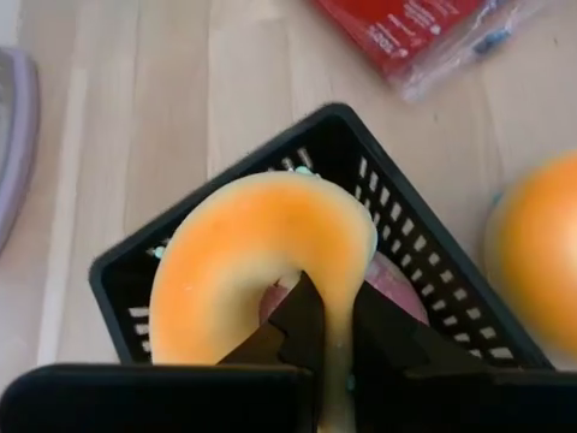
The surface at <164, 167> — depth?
21.3 cm.
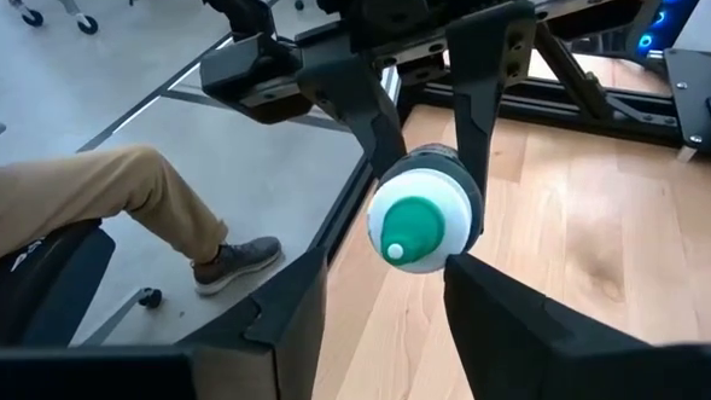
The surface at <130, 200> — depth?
85.1 cm.
